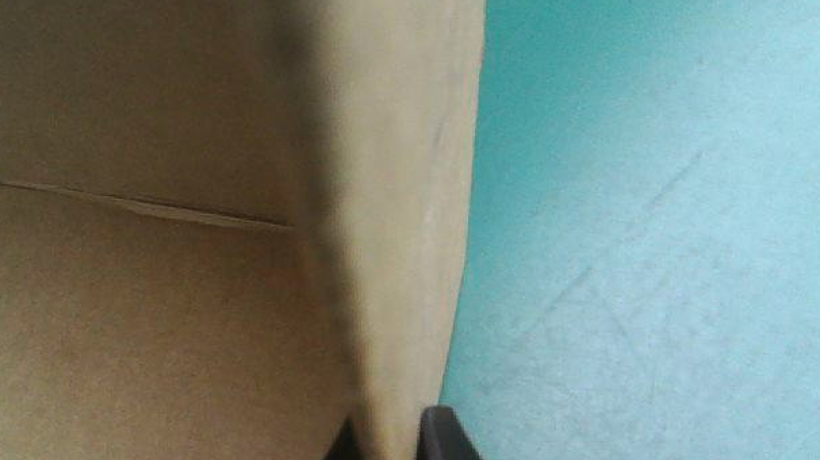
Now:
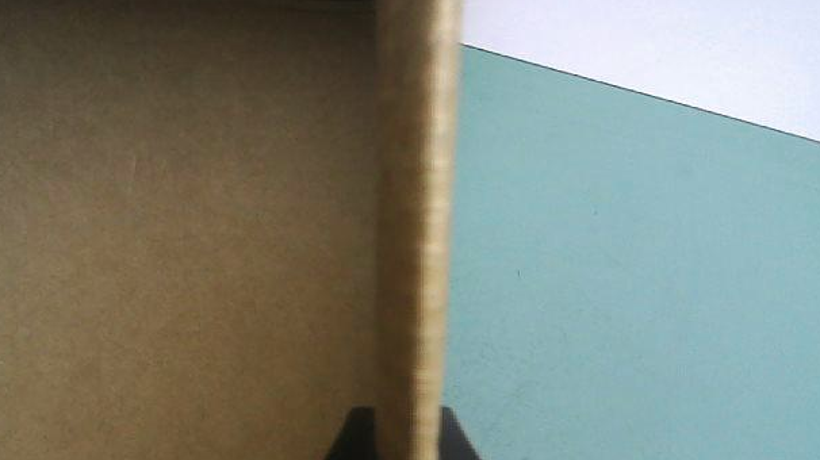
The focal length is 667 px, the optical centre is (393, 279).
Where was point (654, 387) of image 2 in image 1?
out of view
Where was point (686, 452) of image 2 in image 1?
out of view
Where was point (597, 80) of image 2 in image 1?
out of view
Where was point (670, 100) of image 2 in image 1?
out of view
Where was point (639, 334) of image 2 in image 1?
out of view
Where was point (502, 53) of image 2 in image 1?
out of view
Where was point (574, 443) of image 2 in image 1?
out of view
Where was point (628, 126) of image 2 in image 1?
out of view
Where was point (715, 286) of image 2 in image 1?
out of view
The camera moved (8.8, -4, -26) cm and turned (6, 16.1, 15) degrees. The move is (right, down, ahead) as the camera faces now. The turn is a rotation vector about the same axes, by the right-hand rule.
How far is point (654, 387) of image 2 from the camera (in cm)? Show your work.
Same point in image 1: out of view, so can't triangulate
Depth by eye ~ 48.5 cm
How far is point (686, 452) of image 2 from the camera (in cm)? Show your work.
Same point in image 1: out of view, so can't triangulate
Depth by eye ~ 46.6 cm
